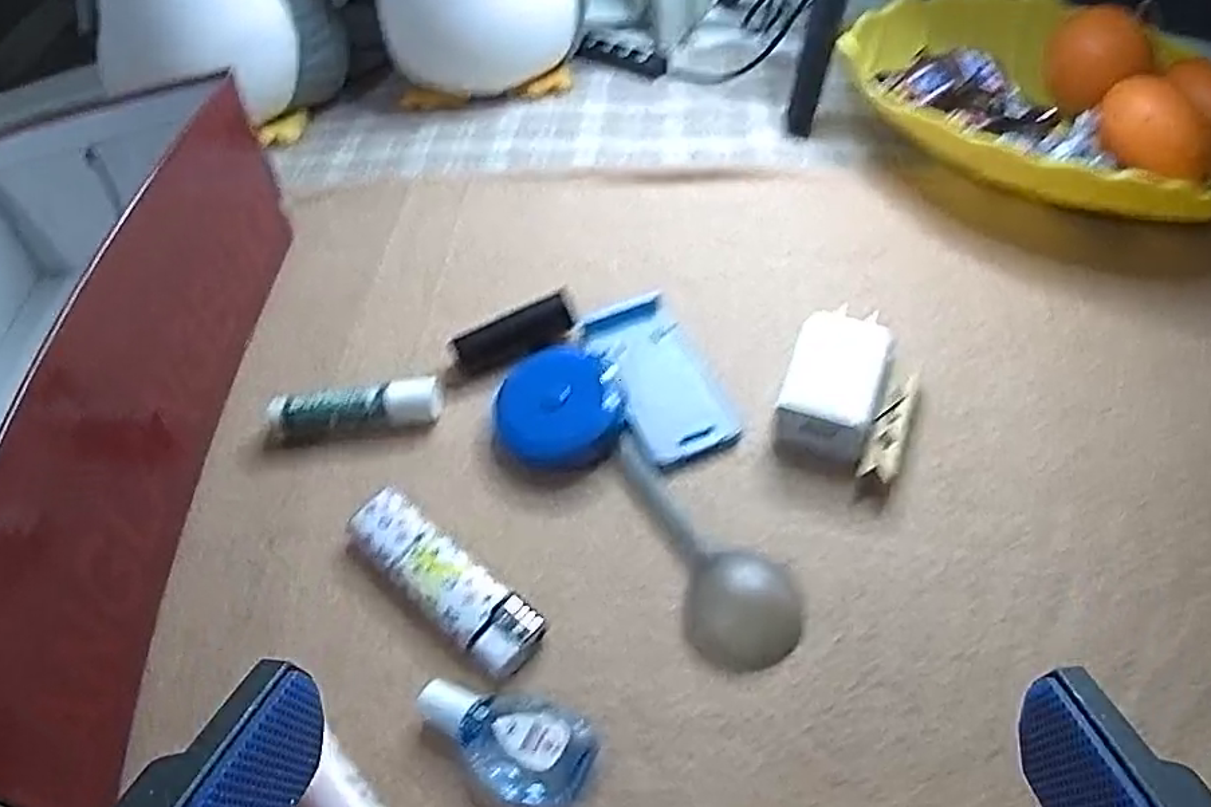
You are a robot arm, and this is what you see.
Is the breadth of the white charger @ x=832, y=390 smaller than 6 centimeters? Return a boolean. -> true
9 centimeters of clearance, enough for the blue round tape measure @ x=563, y=402? Return a boolean. -> true
How far away from the viewer does the white charger @ x=832, y=390 sit, in cm? Digits only. -> 29.1
What's the z-distance of the blue round tape measure @ x=563, y=402 from the camera, in cm? Digits only. -> 29.8
